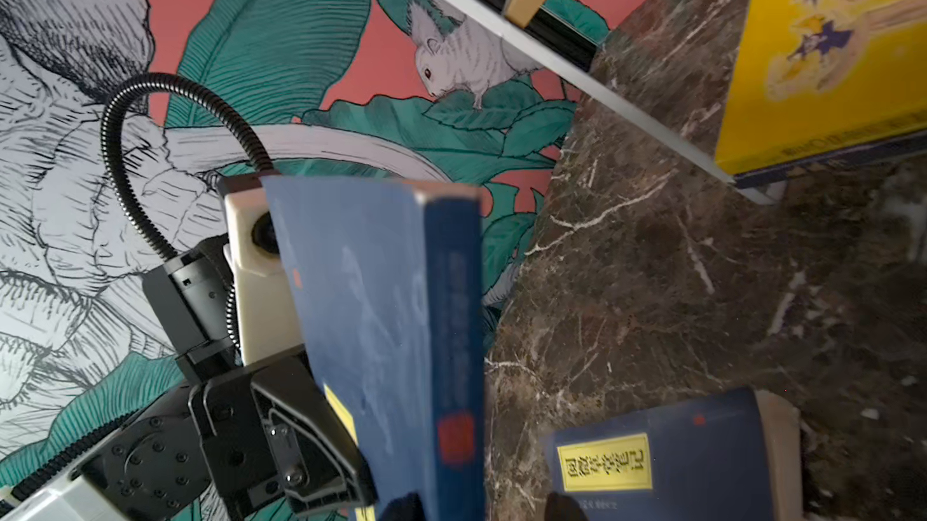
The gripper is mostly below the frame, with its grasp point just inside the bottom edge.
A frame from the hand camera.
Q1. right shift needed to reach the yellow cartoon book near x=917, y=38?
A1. Yes.

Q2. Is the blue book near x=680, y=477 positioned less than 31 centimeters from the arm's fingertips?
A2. Yes.

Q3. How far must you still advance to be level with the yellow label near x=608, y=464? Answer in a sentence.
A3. The forward offset of the yellow label near x=608, y=464 from the gripper's fingertips along the gripper's pointing direction is 14.8 centimeters.

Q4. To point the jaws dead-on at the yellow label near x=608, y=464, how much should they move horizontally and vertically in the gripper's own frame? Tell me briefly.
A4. Move the gripper 9.3 centimeters right and 15.7 centimeters down.

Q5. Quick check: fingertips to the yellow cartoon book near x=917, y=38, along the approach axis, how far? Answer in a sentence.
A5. The axial distance from the jaws to the yellow cartoon book near x=917, y=38 is 12.9 centimeters.

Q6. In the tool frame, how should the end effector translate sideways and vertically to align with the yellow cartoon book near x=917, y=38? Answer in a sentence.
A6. It's 17.8 centimeters right and 8.9 centimeters up in the gripper's frame.

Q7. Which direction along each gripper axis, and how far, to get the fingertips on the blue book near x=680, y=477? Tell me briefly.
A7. Move 11.7 centimeters right, 11.7 centimeters down and 10.5 centimeters forward.

